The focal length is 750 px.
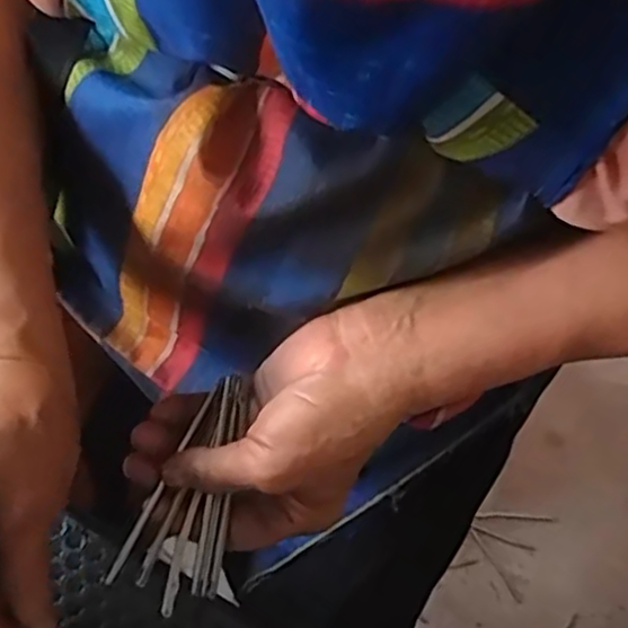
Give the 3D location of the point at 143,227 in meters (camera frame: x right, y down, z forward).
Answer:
(-0.079, -0.040, 0.346)

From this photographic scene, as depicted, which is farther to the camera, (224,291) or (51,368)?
(224,291)

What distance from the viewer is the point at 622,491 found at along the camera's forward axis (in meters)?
0.954

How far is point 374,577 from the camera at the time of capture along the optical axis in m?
0.452

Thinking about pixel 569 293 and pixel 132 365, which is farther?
pixel 132 365

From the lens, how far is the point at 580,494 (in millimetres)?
953

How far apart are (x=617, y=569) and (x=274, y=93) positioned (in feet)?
2.722

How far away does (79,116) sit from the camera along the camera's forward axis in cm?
33.2

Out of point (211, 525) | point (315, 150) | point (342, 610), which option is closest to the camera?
point (315, 150)

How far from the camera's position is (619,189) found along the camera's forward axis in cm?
26.0

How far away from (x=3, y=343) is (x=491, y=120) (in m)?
0.203

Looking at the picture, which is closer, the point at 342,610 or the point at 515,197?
the point at 515,197

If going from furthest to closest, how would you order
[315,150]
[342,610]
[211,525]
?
[342,610], [211,525], [315,150]

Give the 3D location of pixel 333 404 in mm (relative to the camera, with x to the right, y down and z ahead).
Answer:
(8, 37, 310)

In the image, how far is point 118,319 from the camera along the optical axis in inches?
17.64

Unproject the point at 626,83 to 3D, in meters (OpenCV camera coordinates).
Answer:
(0.091, -0.067, 0.231)

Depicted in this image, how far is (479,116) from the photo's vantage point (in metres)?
0.251

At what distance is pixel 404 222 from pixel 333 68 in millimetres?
114

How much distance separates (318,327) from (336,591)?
18.8cm

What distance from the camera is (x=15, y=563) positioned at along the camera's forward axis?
10.57 inches

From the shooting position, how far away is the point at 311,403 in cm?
31.3

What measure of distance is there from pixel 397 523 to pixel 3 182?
11.55 inches

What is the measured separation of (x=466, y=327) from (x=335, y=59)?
0.148m
